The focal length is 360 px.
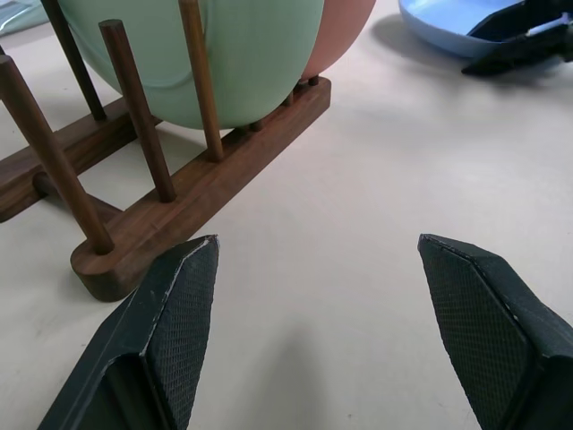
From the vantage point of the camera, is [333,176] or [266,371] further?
[333,176]

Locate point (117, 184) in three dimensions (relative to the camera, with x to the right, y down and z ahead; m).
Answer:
(-0.102, -0.019, 0.211)

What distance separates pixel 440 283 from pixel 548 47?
283mm

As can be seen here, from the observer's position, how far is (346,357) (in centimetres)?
13.3

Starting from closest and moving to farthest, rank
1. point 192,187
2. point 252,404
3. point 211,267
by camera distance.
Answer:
point 211,267 → point 252,404 → point 192,187

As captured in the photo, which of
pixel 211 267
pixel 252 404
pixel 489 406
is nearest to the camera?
pixel 489 406

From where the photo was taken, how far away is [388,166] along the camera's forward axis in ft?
0.718

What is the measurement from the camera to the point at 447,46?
31.4cm

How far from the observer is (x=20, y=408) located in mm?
122

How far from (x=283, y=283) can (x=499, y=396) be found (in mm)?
101

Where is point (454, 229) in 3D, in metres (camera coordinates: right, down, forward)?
(0.085, 0.007, 0.179)

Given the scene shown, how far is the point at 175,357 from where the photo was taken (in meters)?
0.068

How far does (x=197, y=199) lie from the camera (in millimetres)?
175

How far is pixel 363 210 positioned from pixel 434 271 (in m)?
0.097

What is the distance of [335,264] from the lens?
0.165m

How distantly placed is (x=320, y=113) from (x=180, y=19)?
131mm

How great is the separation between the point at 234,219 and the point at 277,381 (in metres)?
0.089

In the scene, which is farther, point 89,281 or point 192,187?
point 192,187

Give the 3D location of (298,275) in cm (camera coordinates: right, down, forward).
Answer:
(0.5, 2.7, 16.1)

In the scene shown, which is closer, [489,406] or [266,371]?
[489,406]

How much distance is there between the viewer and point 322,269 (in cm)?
16.4

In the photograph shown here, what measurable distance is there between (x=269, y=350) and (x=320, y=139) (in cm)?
15.3

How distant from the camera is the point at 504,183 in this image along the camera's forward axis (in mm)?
205
